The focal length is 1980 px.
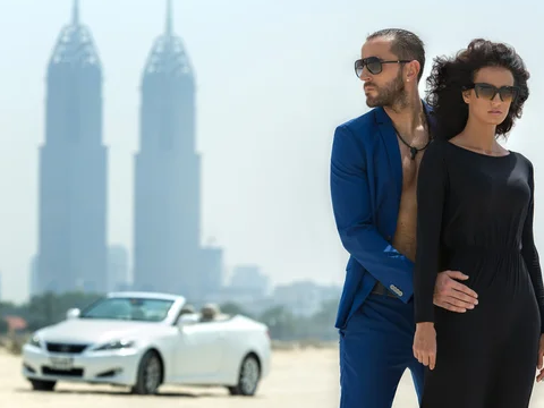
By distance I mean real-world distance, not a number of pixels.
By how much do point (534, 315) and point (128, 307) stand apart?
19.7 meters

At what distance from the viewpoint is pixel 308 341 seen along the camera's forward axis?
71218 mm

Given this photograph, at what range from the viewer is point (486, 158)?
652 centimetres

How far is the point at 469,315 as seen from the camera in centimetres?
628

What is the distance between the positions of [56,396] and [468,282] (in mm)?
17247

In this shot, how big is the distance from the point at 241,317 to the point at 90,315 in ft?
7.41

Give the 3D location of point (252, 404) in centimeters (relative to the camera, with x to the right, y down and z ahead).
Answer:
(-23, 229, 2256)

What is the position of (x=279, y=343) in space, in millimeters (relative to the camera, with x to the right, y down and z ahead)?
(264, 5018, 70798)

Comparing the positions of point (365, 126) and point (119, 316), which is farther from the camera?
point (119, 316)

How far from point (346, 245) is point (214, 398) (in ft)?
57.1

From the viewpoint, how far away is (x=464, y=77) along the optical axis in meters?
6.72

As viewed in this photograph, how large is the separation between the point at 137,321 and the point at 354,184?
60.2ft

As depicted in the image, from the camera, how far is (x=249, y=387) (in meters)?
26.3

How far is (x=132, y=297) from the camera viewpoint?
26160mm

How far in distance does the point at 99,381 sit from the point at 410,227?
1684cm

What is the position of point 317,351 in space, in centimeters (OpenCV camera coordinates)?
(149, 482, 6429)

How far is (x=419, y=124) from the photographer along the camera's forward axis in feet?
23.9

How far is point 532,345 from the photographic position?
20.9 ft

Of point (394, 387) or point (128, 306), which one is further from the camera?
point (128, 306)

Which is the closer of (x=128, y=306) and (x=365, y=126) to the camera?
(x=365, y=126)

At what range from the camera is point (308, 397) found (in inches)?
995
